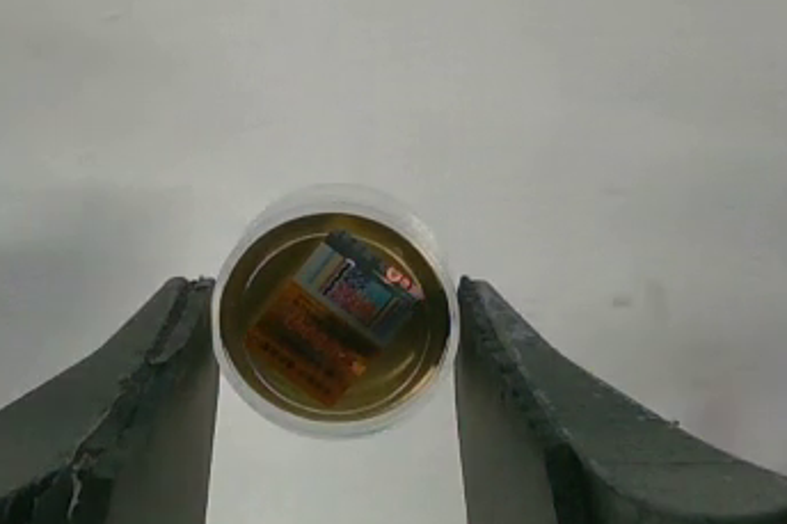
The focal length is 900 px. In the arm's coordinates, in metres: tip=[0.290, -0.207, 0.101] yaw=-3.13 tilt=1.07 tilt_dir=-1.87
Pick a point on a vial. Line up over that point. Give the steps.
Vial: at (335, 314)
Going straight down, the gripper lands at: (340, 300)
Error right in the picture ≈ -0.006 m
Error up in the picture ≈ -0.002 m
Picture right, in the arm's axes = (cos(yaw), sin(yaw)) = (cos(-3.13), sin(-3.13)) = (-1.000, -0.012)
Picture up, in the arm's axes = (-sin(yaw), cos(yaw)) = (0.012, -1.000)
Move = error right × picture right + error up × picture up = -0.006 × (-1.000, -0.012) + (-0.002) × (0.012, -1.000) = (0.006, 0.002) m
Goal = tip + move = (0.290, -0.207) + (0.006, 0.002) = (0.296, -0.205) m
Distance to move = √(0.006² + 0.002²) = 0.006 m
Lined up before the move (within 0.02 m)? 0.006 < 0.02, so yes
